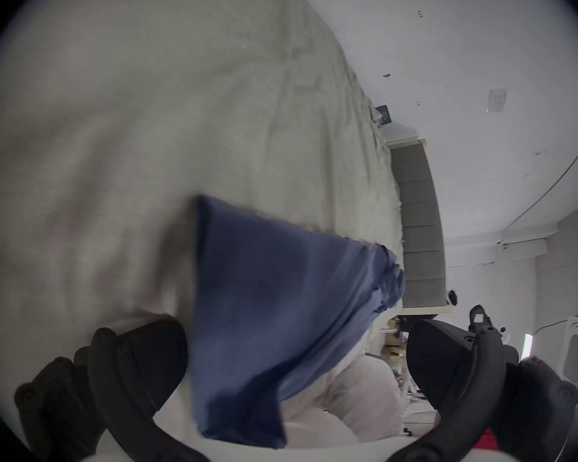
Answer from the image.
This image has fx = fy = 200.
The point at column 175, row 161 has a depth from the camera of 86 millimeters.
Straight-line distance, the point at column 175, row 161 to the point at column 442, row 289: 1259 millimeters.
From where the picture was taken, the point at column 420, row 262 is about 978 millimeters away.
Of the two, the point at column 190, row 311 and the point at column 373, row 110, the one nearest the camera is the point at column 190, row 311.
From the viewpoint of this photo, the point at column 442, row 289 is 864 millimeters away.
